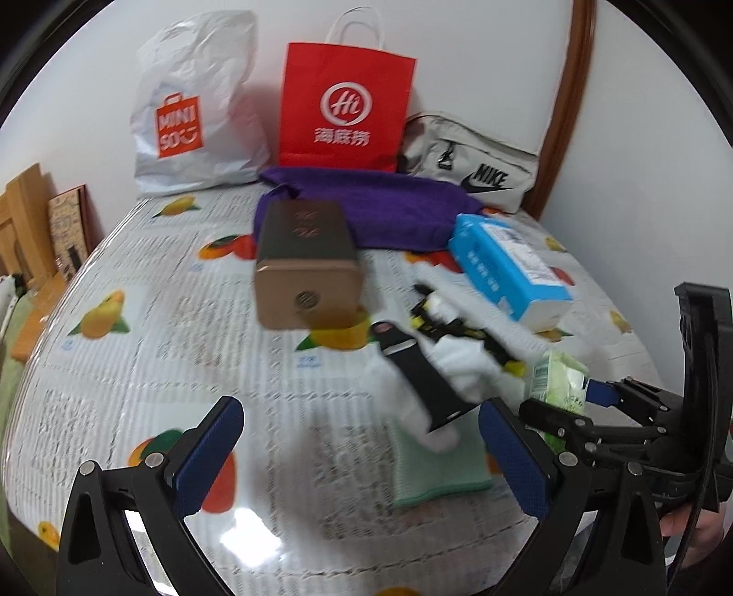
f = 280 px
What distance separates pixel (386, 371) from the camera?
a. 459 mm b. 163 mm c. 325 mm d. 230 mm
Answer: b
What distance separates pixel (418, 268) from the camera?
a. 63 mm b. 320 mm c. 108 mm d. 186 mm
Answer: b
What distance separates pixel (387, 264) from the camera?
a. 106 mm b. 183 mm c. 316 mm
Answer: c
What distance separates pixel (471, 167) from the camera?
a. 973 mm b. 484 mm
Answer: b
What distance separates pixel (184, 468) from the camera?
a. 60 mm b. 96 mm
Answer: a
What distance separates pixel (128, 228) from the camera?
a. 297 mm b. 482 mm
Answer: a
